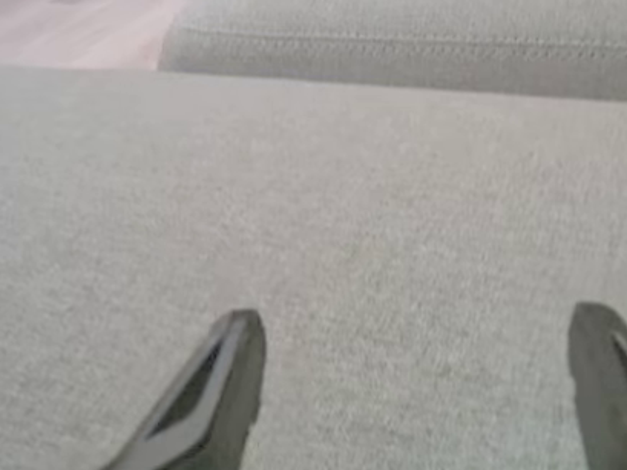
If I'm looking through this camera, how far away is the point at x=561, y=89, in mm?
449 mm
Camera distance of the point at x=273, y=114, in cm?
32.3 cm
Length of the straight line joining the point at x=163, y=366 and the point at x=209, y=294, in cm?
2.8 cm
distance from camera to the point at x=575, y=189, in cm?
23.1 cm
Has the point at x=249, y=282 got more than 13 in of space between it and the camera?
nope
